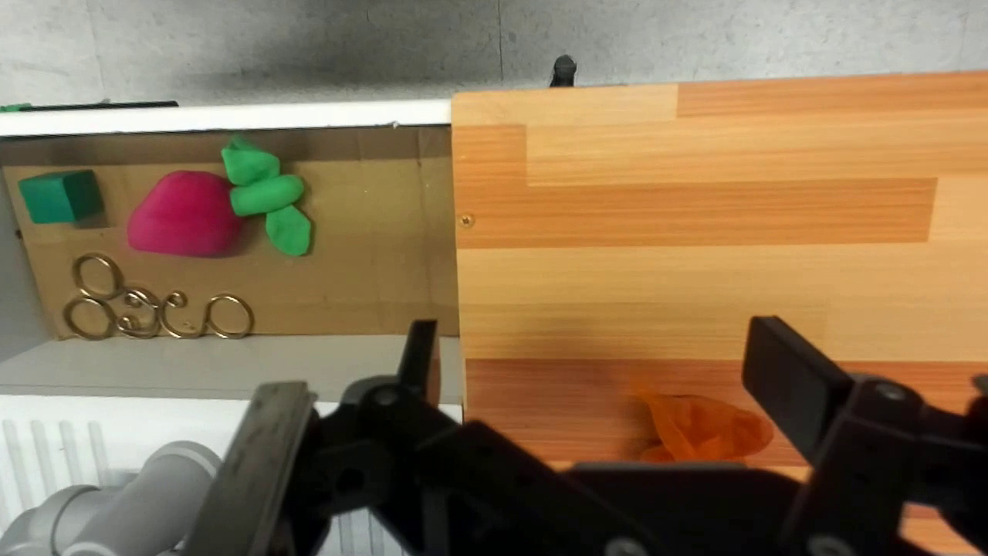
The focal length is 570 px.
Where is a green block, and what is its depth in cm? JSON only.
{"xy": [61, 198], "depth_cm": 36.5}
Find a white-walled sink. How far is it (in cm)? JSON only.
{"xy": [346, 115], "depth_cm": 29.5}
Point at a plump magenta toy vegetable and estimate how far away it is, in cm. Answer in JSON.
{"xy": [184, 214], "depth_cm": 37.5}
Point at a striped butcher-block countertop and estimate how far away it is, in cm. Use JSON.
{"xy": [695, 294], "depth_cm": 29.8}
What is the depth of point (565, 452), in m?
0.328
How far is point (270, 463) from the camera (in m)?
0.095
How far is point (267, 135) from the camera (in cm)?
36.4
